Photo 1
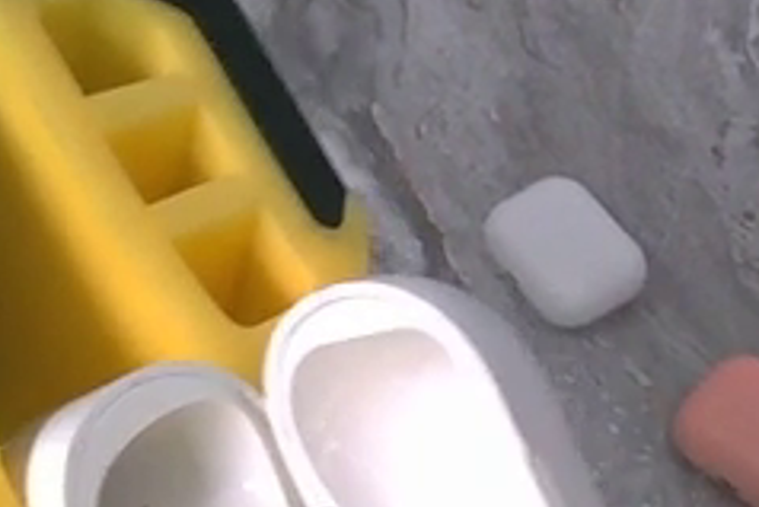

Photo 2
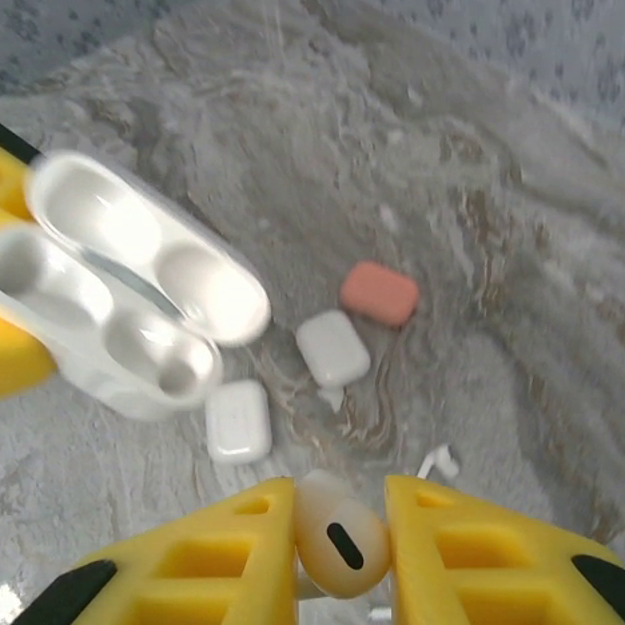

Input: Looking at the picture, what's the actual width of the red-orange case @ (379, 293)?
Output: about 60 millimetres
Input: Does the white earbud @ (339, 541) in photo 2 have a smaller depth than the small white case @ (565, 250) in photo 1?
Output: yes
